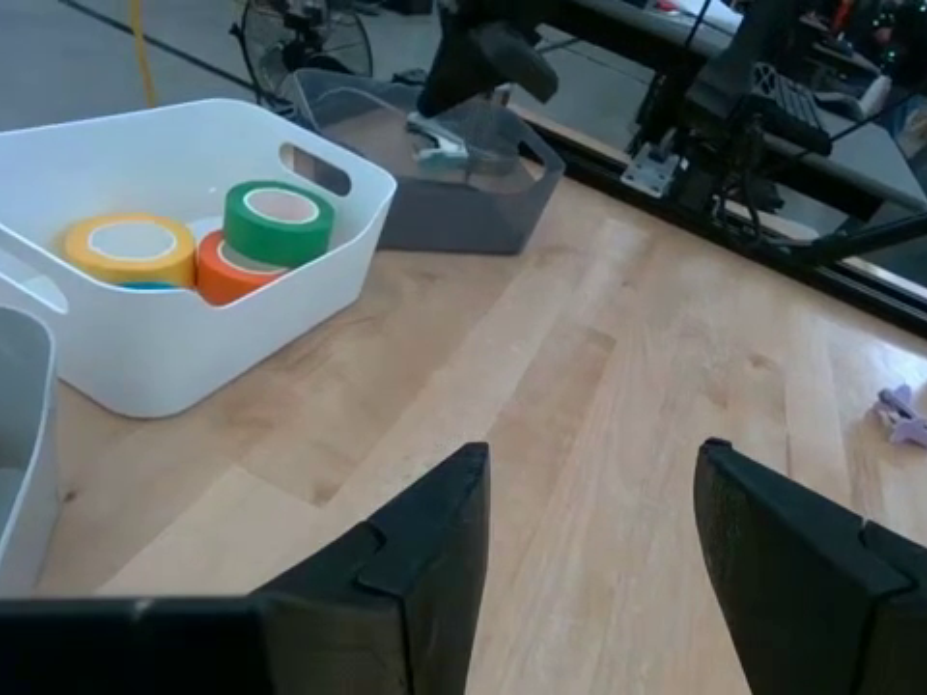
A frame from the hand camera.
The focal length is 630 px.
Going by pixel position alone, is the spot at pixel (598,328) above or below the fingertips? In the image, the spot at pixel (598,328) is above the fingertips.
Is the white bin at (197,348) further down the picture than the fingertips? No.
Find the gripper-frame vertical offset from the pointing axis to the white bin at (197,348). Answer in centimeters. Go 4 centimeters down.
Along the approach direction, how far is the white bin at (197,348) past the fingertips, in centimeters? 17 centimeters along the approach axis.
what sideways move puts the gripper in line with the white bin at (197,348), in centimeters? That's 16 centimeters to the left.
